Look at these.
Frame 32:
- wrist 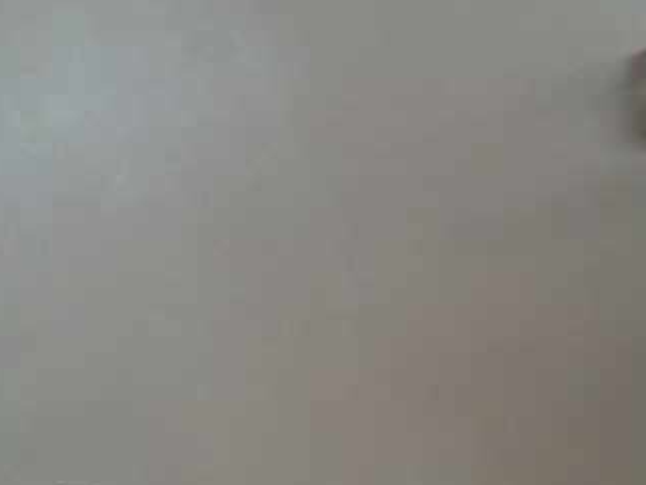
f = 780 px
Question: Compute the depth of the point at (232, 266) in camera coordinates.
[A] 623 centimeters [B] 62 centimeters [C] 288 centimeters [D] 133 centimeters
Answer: B

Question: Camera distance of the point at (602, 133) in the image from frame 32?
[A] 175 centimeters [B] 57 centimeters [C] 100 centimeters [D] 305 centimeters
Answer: B

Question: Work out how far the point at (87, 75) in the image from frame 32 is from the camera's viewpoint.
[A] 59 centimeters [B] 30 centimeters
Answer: A

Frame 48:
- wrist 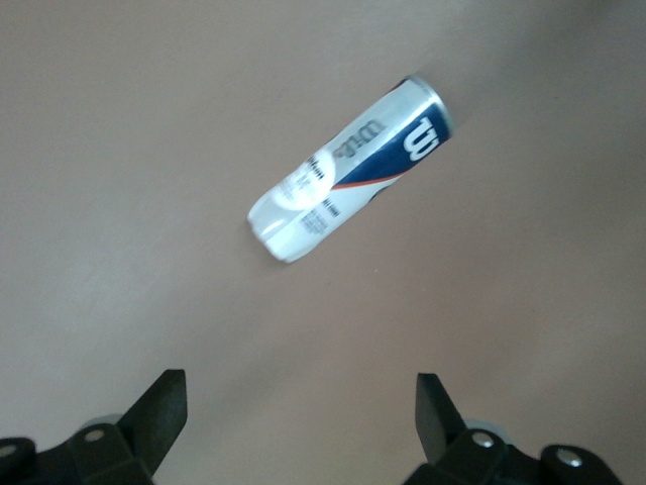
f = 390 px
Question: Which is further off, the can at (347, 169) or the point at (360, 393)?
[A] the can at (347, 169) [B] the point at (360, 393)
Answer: B

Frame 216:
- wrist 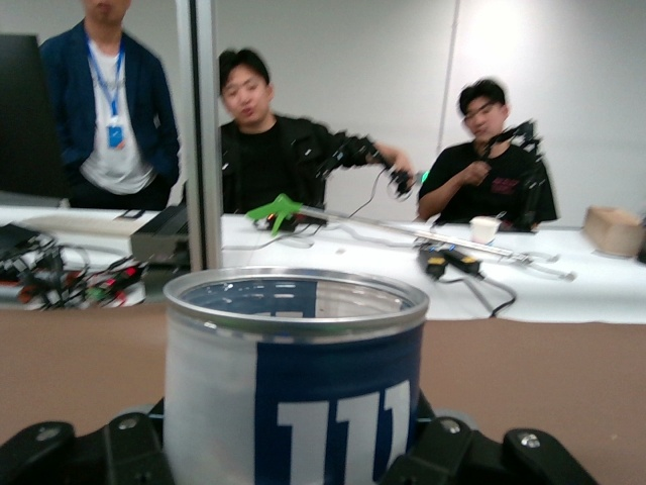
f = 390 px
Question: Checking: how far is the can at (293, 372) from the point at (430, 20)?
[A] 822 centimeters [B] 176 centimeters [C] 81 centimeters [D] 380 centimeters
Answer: D

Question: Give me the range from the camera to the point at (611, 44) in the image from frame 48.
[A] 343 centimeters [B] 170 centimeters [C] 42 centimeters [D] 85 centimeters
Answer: C

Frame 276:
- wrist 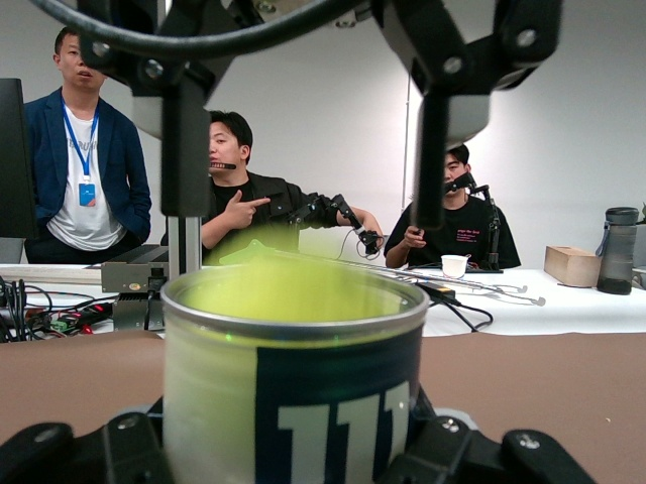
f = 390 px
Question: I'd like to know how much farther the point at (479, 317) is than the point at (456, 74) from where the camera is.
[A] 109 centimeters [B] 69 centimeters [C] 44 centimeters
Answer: B

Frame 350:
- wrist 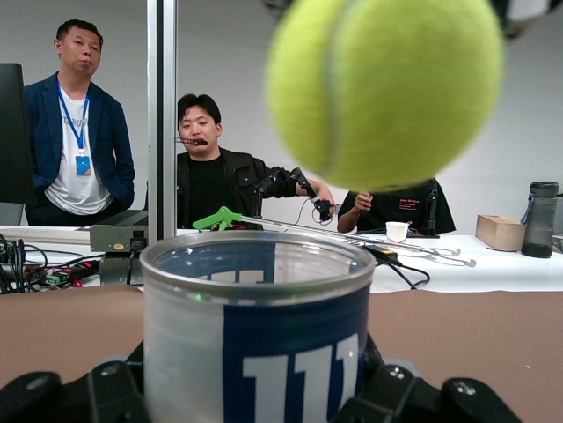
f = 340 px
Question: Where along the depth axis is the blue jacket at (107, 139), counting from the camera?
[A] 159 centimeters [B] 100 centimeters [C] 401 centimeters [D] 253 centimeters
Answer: A

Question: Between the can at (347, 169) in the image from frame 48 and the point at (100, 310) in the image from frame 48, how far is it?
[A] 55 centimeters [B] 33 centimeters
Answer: B

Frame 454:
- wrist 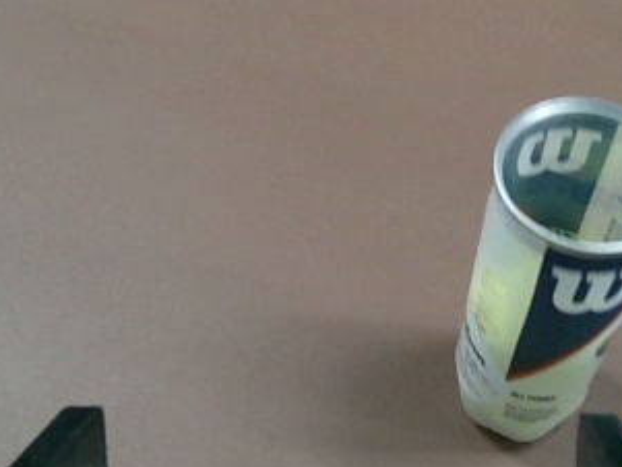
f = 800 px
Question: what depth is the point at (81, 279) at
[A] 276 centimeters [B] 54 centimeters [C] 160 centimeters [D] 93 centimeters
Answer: B

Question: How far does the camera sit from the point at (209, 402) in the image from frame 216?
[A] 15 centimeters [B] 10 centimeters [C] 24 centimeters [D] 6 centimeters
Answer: B

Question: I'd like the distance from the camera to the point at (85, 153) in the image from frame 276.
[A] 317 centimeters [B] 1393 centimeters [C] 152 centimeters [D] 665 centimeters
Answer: C

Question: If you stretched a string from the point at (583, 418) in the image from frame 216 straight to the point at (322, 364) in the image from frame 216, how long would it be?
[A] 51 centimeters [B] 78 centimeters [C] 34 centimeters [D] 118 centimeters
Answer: A

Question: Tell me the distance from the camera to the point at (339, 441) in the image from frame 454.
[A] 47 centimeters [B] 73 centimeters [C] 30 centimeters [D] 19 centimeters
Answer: A

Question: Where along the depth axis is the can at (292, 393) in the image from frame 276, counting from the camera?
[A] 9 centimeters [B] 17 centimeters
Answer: A

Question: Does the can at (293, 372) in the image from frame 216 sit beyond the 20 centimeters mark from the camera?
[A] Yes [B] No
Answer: B

